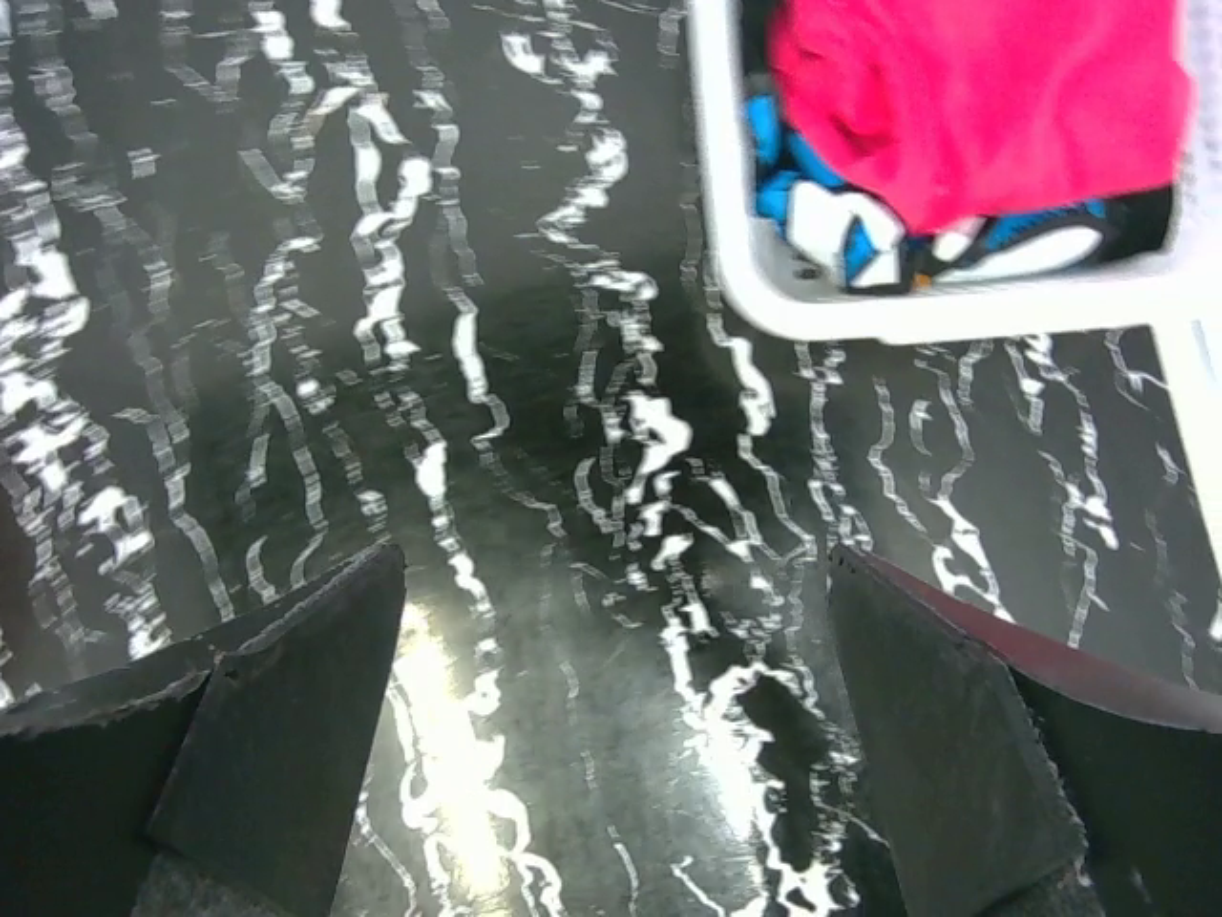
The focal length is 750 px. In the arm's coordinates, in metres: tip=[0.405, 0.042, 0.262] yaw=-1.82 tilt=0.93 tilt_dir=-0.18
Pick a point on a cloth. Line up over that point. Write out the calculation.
Cloth: at (957, 109)
Going straight down, the gripper lands at: (658, 527)
Error right in the image ~ 0.130 m
Error up in the image ~ 0.174 m
Image right, in the arm's axes = (cos(yaw), sin(yaw)) = (cos(-1.82), sin(-1.82)) = (-0.247, -0.969)
Image up, in the arm's axes = (-sin(yaw), cos(yaw)) = (0.969, -0.247)
Move = error right * image right + error up * image up = 0.130 * (-0.247, -0.969) + 0.174 * (0.969, -0.247) = (0.136, -0.169) m
New position = tip + move = (0.405, 0.042) + (0.136, -0.169) = (0.541, -0.127) m
Distance to move = sqrt(0.136**2 + (-0.169)**2) = 0.217 m
Lined up to begin with (within 0.02 m)? 0.217 >= 0.02, so no
